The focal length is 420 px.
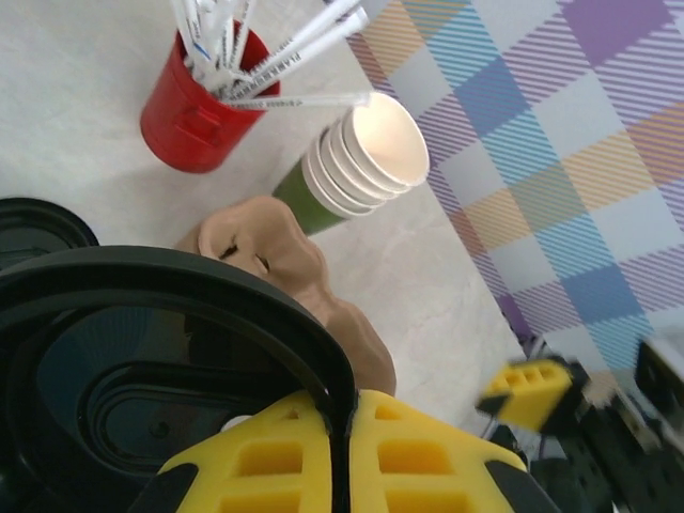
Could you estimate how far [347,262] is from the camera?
517 millimetres

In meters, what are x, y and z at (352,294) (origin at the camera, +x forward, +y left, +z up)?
(0.504, -0.019, -0.044)

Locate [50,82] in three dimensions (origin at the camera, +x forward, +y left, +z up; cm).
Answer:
(37.0, 25.4, 15.6)

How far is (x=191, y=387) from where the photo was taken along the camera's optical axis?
97 mm

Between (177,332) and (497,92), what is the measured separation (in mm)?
663

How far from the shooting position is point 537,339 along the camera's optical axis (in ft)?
2.430

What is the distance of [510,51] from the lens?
596mm

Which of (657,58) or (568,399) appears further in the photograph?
(657,58)

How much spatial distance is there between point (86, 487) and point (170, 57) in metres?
0.330

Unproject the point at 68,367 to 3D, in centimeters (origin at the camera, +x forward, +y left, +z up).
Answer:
(8.9, 5.7, -2.4)

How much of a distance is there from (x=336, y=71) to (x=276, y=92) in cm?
27.4

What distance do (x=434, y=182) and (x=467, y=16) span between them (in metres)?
0.262

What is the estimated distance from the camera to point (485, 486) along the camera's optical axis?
5.6 centimetres

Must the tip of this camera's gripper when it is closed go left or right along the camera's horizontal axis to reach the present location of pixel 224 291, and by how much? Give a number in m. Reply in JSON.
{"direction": "left", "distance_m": 0.020}

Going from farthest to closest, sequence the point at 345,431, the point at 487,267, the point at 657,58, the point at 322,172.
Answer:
the point at 487,267, the point at 657,58, the point at 322,172, the point at 345,431

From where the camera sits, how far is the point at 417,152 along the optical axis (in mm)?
381

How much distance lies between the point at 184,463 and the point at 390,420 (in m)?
0.035

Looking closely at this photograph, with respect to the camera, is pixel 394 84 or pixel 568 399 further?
pixel 394 84

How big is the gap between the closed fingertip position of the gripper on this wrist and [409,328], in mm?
466

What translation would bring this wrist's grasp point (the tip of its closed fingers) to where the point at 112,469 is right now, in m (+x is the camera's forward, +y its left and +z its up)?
(0.007, 0.055, -0.016)

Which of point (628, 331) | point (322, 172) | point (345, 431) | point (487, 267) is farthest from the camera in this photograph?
point (487, 267)

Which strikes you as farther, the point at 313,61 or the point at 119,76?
the point at 313,61

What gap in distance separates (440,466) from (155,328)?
6.1cm

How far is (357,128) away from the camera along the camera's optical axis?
330mm

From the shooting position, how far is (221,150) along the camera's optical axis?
1.294ft

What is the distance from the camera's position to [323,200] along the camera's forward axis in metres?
0.385

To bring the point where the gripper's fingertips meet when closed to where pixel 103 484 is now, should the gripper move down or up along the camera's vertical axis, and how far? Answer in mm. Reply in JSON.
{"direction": "down", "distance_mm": 19}
